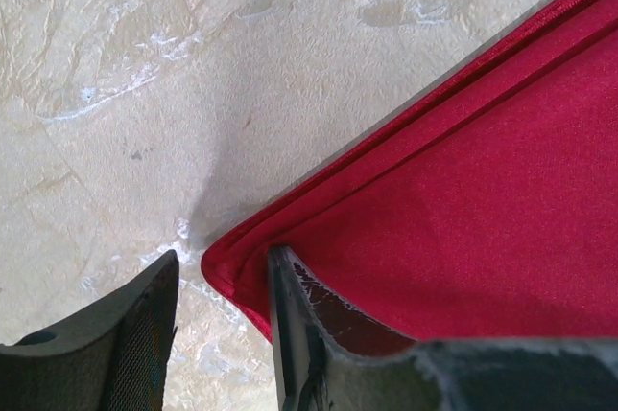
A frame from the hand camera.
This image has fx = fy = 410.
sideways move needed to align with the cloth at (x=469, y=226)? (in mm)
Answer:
right 80mm
